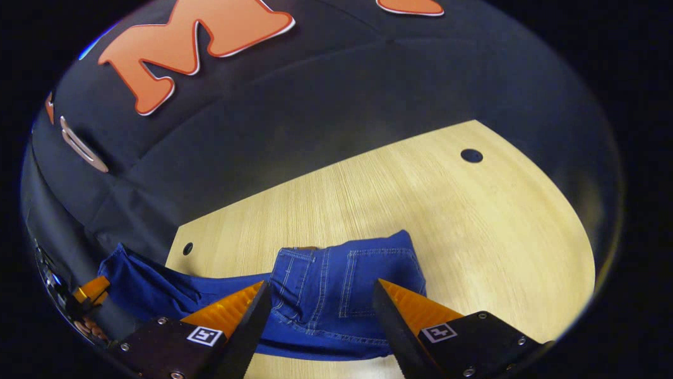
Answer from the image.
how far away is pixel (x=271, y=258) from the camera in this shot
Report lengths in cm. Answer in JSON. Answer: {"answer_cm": 37.5}
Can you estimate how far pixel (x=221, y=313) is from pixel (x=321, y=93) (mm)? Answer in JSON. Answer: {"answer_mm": 396}
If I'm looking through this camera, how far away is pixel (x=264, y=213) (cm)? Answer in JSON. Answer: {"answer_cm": 48.7}
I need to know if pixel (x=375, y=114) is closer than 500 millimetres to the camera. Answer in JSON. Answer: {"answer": true}
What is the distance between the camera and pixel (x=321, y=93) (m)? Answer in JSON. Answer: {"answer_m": 0.347}
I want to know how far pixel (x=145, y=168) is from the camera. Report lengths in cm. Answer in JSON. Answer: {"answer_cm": 35.0}
